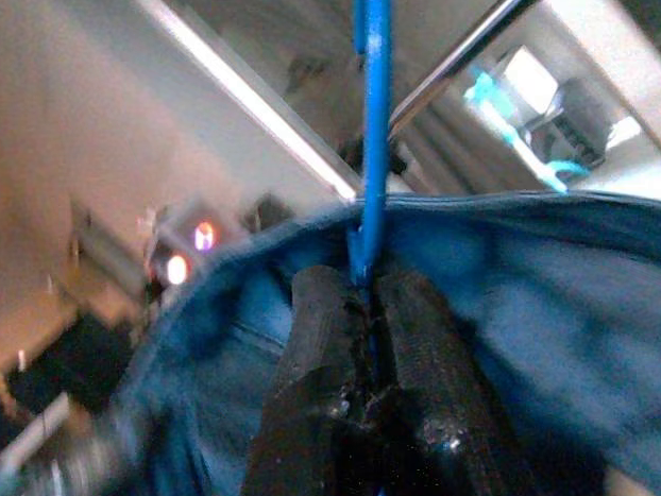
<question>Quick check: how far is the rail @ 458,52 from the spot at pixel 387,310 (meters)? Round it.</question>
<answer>I get 0.34 m.</answer>
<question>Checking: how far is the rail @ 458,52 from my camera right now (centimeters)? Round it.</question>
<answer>Estimated at 35 cm.</answer>
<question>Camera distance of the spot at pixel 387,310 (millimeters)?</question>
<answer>Estimated at 74 mm.</answer>
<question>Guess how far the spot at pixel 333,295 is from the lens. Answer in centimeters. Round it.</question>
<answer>I'd estimate 8 cm.</answer>
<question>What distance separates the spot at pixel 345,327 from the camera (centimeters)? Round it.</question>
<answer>Approximately 7 cm.</answer>
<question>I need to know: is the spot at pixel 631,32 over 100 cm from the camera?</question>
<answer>no</answer>
